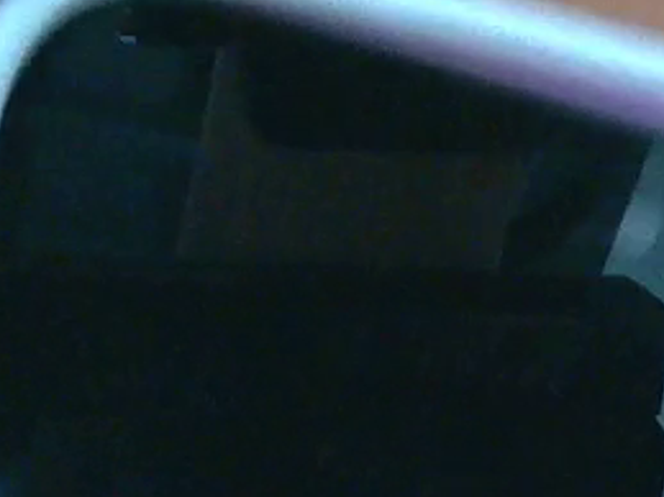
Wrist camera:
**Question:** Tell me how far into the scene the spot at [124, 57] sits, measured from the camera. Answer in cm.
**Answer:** around 7.4 centimetres

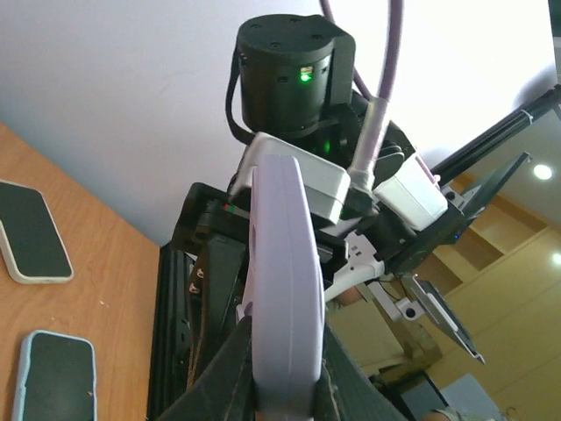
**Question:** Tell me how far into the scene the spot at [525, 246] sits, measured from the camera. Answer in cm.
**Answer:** around 342.9 centimetres

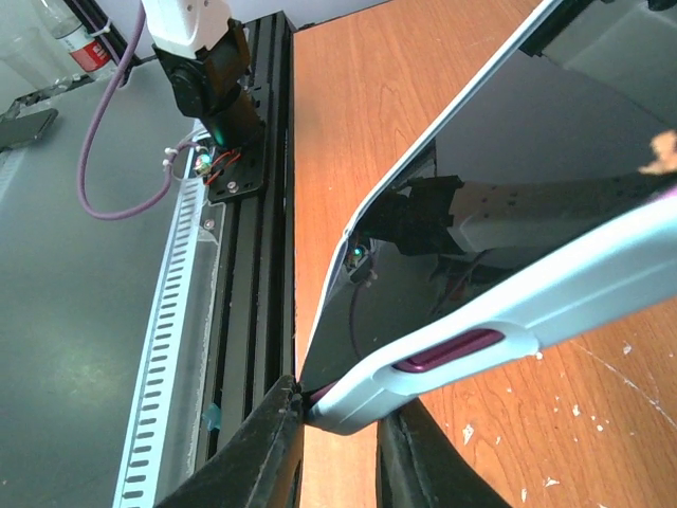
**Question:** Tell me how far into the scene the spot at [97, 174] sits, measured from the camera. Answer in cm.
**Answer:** around 58.8 centimetres

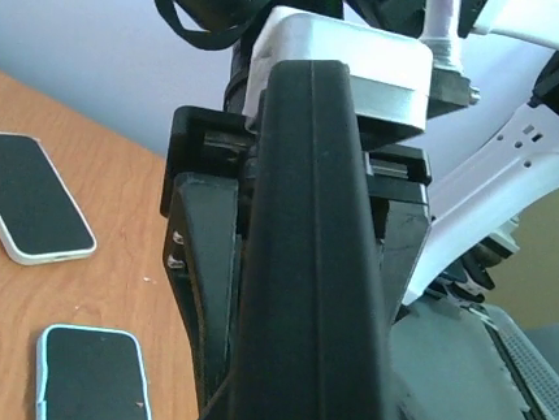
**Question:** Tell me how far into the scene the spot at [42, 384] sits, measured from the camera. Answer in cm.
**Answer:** around 34.2 centimetres

